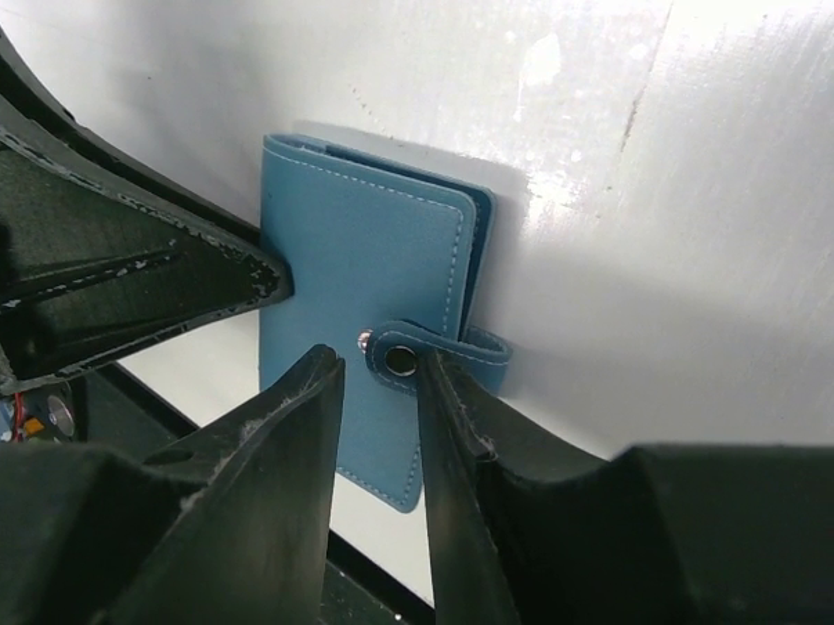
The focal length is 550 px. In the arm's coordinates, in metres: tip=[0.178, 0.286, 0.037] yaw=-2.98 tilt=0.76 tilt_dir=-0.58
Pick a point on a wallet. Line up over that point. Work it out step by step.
Wallet: pixel (381, 238)
Where the gripper would land: (389, 349)
Offset right in the picture: about -0.005 m
Offset up in the picture: about 0.031 m
Picture right, in the arm's axes = (cos(yaw), sin(yaw)) = (cos(-2.98), sin(-2.98)) = (-0.987, -0.161)
Picture up, in the arm's axes = (-sin(yaw), cos(yaw)) = (0.161, -0.987)
Move = offset right * picture right + offset up * picture up = -0.005 * (-0.987, -0.161) + 0.031 * (0.161, -0.987) = (0.010, -0.030) m
Target = tip + move = (0.178, 0.286) + (0.010, -0.030) = (0.188, 0.256) m
Distance to move = sqrt(0.010^2 + (-0.030)^2) = 0.032 m
Lined up already (within 0.02 m)? 0.032 >= 0.02, so no
